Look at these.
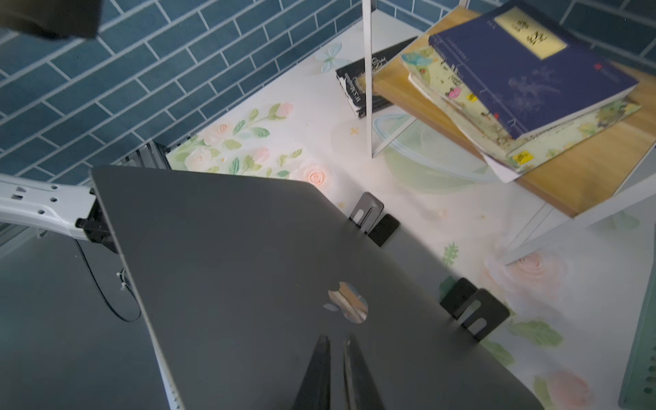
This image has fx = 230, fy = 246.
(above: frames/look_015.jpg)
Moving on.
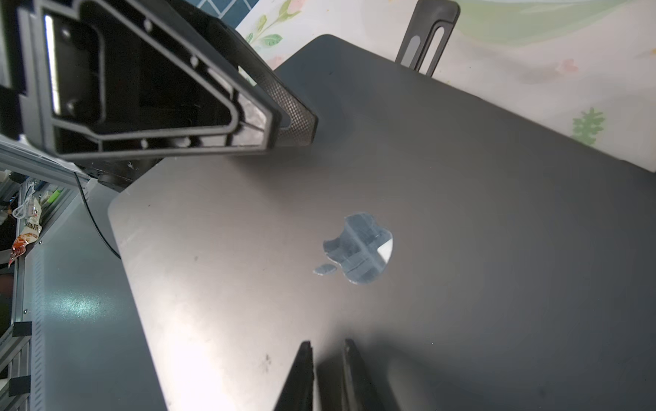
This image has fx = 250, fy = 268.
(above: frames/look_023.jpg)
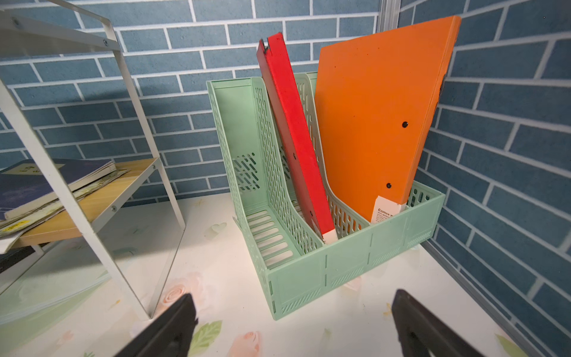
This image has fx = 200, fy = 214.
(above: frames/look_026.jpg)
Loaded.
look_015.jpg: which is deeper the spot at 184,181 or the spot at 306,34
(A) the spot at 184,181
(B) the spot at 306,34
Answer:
B
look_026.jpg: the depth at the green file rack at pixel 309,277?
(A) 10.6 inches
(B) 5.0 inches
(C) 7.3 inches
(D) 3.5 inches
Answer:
A
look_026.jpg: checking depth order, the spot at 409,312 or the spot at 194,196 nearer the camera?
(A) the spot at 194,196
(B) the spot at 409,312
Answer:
B
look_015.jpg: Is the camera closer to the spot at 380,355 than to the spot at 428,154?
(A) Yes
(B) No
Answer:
A
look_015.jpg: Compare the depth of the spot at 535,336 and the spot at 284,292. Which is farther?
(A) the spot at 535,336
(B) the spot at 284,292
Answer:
A
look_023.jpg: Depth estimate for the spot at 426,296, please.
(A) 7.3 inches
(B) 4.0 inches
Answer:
B
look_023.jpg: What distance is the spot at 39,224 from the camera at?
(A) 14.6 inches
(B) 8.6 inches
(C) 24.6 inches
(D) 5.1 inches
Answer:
C
